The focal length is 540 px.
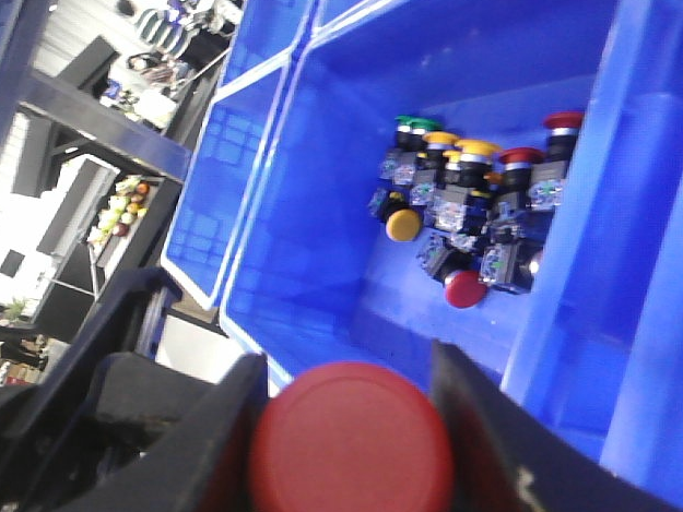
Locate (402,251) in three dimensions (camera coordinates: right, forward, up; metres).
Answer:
(0.068, 0.598, 0.005)

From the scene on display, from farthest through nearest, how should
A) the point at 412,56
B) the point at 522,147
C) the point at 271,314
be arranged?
the point at 271,314 → the point at 412,56 → the point at 522,147

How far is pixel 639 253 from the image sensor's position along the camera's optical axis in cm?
22.5

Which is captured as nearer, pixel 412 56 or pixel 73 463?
pixel 73 463

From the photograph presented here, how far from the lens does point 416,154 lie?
57.5 cm

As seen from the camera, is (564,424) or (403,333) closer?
(564,424)

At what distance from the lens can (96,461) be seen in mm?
167

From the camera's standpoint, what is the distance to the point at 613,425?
18.5 centimetres

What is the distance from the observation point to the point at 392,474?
0.09m

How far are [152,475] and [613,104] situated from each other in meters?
0.22

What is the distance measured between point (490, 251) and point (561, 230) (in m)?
0.23

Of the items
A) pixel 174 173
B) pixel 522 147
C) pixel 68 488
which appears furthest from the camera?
pixel 174 173

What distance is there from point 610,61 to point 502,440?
0.21 m

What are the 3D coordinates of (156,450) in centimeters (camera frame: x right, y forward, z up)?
(-2.7, 7.8, -2.8)

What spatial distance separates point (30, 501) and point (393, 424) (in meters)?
0.11

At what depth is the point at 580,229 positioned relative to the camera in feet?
0.71

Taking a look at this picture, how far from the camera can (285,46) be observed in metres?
1.04

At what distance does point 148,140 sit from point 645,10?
2.924ft

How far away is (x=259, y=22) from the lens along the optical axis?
1015 mm

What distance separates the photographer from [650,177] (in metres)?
0.22

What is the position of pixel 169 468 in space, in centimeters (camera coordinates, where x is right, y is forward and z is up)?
(-2.3, 7.3, -2.8)

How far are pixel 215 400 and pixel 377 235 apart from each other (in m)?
0.56
